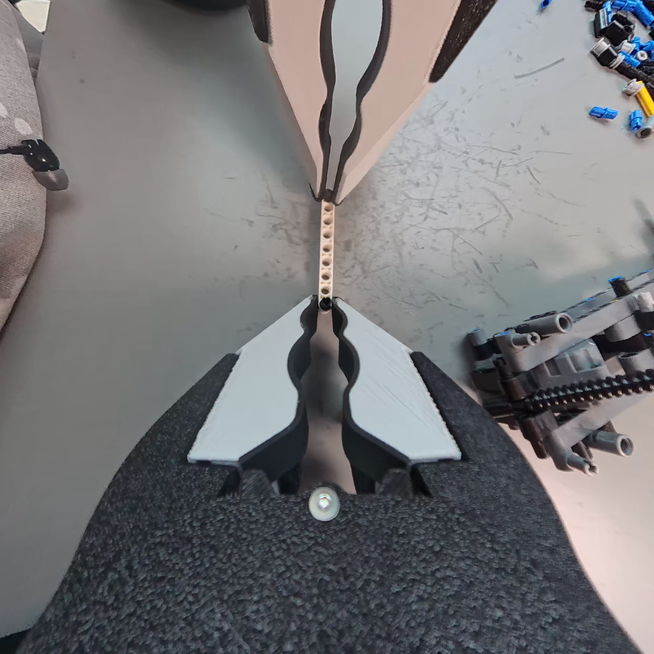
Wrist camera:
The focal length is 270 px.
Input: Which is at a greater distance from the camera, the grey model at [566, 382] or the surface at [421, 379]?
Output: the grey model at [566, 382]
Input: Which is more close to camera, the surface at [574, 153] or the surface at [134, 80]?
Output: the surface at [134, 80]
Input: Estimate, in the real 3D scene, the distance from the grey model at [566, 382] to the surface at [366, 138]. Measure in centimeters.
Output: 13.1cm
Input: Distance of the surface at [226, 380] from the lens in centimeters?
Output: 8.4cm
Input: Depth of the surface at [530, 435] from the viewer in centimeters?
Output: 10.4cm
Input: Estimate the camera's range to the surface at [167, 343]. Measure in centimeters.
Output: 14.5cm
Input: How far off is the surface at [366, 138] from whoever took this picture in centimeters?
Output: 11.8cm
